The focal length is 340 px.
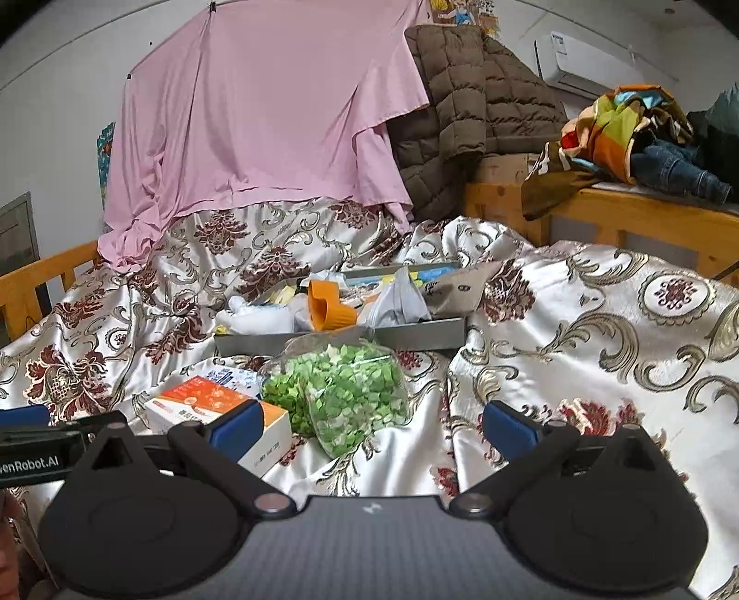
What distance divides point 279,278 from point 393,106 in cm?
59.0

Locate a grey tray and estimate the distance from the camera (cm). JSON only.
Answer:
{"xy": [414, 335], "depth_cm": 38.4}

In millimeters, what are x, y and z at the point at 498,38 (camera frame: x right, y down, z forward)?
(590, -1346, 1131)

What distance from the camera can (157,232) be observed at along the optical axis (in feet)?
3.037

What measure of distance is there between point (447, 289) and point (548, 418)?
7.58 inches

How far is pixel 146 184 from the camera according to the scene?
100.9 centimetres

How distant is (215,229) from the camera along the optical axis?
815 mm

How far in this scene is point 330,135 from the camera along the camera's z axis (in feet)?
3.618

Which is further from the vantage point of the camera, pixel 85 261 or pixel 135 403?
pixel 85 261

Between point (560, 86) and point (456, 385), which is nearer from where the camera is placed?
point (456, 385)

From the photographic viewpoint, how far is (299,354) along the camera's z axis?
1.162ft

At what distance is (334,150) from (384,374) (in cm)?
106.2

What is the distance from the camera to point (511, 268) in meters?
0.466

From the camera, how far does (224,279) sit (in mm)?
690

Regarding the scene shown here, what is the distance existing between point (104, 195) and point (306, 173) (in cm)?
90.4

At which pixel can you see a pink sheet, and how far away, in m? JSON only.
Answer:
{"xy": [257, 119], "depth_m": 1.017}

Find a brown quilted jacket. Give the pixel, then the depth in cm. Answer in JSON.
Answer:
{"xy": [462, 106], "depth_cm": 70.0}

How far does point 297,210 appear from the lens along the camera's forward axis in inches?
33.91

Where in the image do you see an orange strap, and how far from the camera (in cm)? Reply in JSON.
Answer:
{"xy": [330, 310], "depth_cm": 40.4}

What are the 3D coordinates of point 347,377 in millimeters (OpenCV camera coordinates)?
(-24, 51, 302)

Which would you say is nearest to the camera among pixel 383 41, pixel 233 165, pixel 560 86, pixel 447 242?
pixel 447 242
